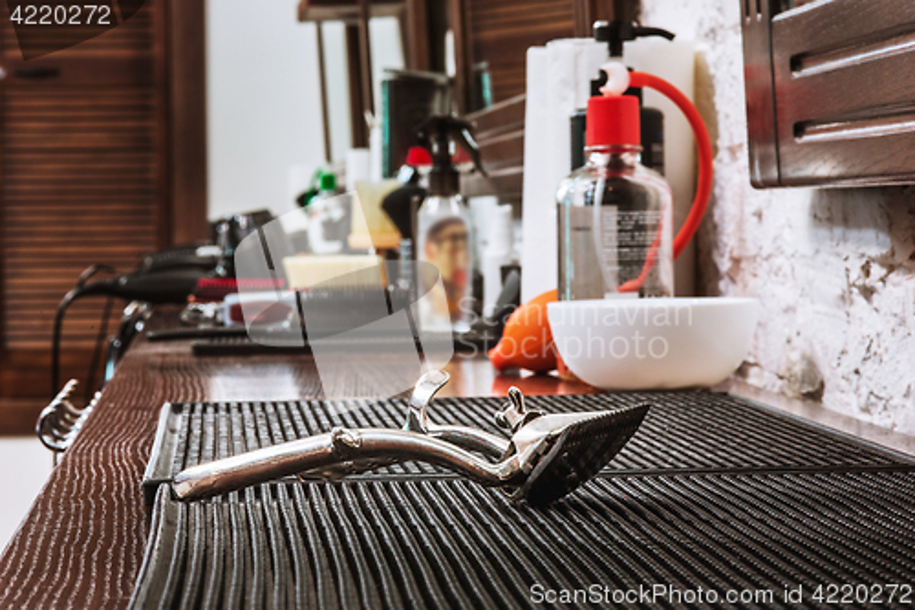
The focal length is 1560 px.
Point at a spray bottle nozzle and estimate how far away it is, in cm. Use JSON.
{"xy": [624, 33], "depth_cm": 106.1}
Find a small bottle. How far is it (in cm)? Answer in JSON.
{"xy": [613, 213], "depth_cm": 96.1}
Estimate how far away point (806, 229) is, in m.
0.95
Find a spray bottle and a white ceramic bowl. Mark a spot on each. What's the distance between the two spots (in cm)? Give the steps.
Spray bottle: at (447, 220), depth ≈ 132.1 cm
White ceramic bowl: at (654, 339), depth ≈ 89.6 cm
Offset across the image ≈ 15.2 cm
Depth offset = 132.1 − 89.6 = 42.5 cm
Straight-line distance = √(offset across the image² + depth offset²) = √(15.2² + 42.5²) = 45.1 cm
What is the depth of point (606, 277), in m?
0.96
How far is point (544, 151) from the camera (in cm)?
114.4
